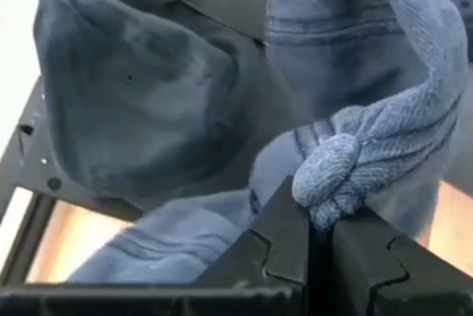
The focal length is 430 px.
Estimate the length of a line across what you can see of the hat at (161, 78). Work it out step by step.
Actual size ≈ 14.5 cm
Endpoints: (134, 203), (178, 5)
Size in pixels = sqrt((178 - 134)^2 + (203 - 5)^2) = 203 px
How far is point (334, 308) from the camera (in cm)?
8.3
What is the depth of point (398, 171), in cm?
9.1
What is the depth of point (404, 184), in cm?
9.5
